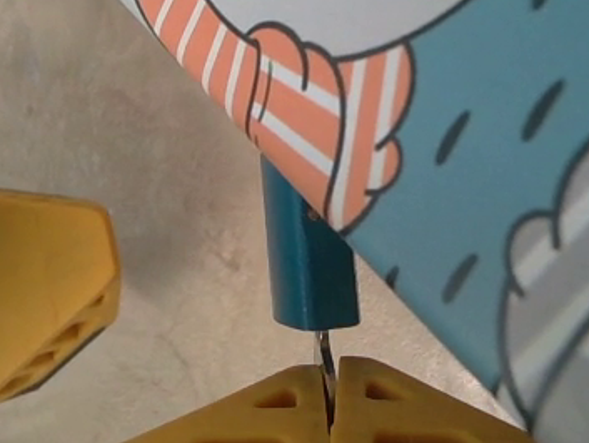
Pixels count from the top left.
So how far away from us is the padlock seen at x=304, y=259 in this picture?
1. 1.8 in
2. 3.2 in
2.
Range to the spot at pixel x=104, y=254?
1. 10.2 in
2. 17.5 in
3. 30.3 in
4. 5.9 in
4.
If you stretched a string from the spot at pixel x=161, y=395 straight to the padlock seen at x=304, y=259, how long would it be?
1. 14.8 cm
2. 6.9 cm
1.
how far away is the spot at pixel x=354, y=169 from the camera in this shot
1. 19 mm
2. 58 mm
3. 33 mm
2.
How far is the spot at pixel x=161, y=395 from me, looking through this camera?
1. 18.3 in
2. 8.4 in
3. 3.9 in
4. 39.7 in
2.
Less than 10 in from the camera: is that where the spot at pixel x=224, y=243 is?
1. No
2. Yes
2.
